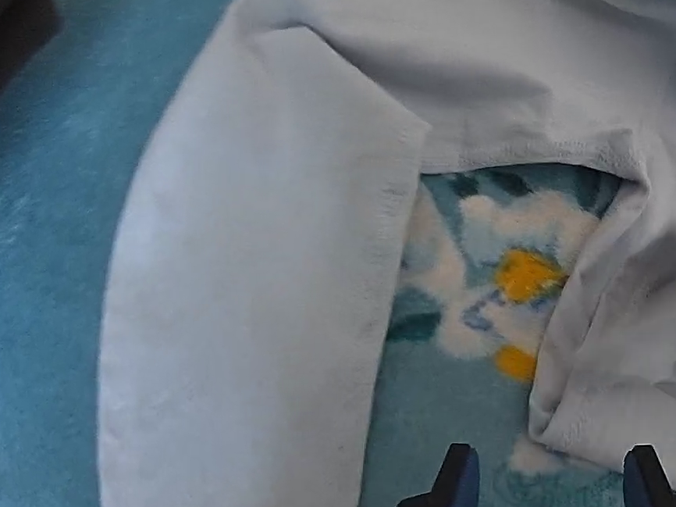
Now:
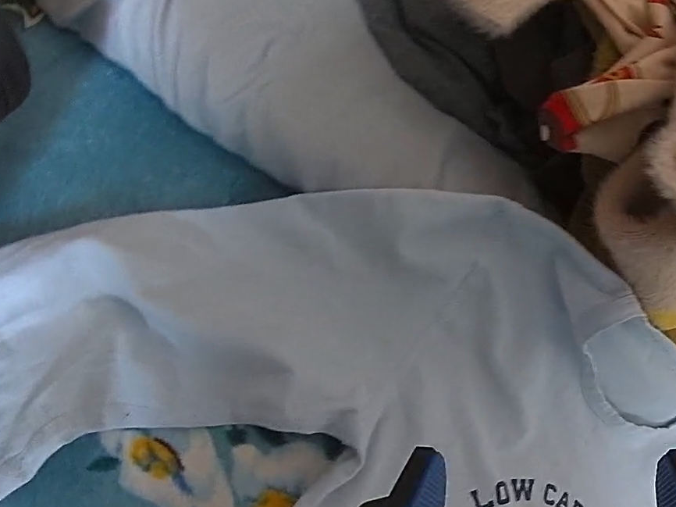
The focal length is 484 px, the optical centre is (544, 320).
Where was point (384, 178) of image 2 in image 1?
out of view
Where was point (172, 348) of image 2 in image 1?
[368, 88]
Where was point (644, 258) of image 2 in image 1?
out of view
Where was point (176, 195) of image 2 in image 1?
out of view
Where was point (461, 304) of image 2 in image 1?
out of view
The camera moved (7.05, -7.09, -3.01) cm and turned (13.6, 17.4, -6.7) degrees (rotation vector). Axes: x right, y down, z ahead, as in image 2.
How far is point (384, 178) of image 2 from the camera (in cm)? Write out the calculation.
Same point in image 1: out of view, so can't triangulate
Depth by eye ≈ 24.7 cm
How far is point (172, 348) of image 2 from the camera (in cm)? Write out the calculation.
Same point in image 1: (368, 88)
Lens distortion: too large to triangulate
Depth by eye ≈ 17.3 cm
